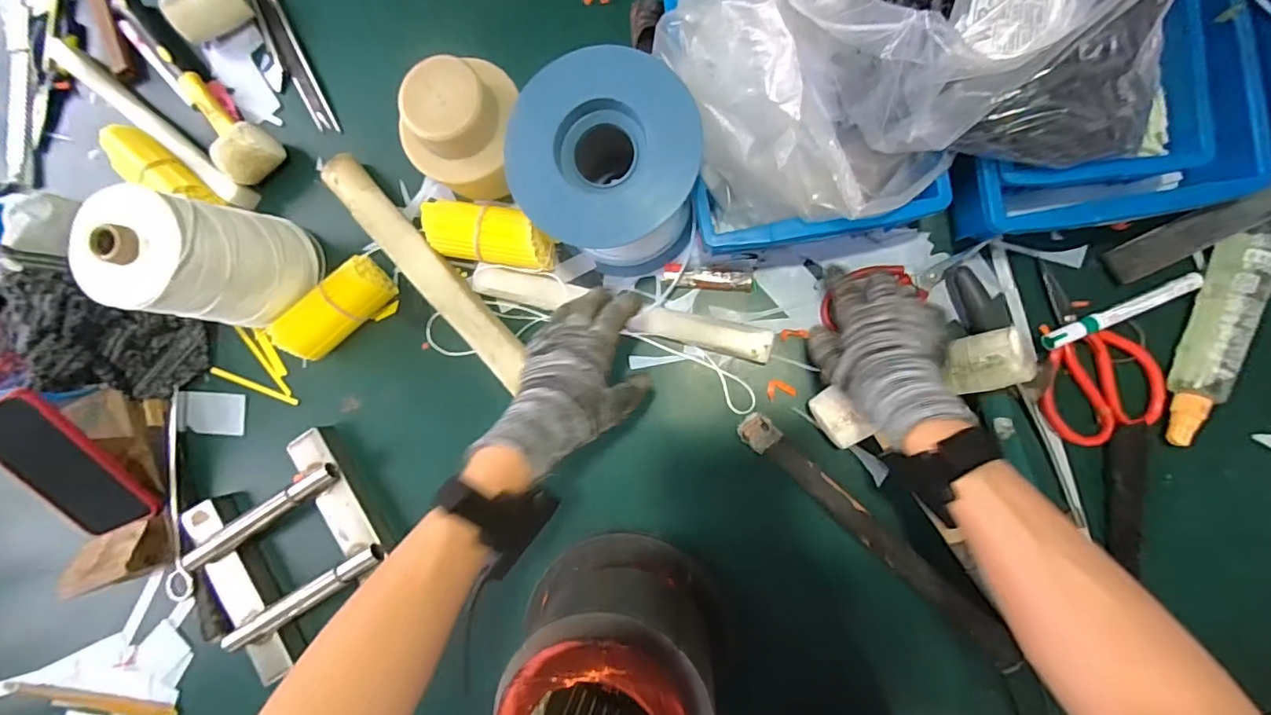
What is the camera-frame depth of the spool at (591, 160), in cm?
47.3
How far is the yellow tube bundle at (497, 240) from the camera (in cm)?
53.9
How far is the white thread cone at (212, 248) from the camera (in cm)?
50.1
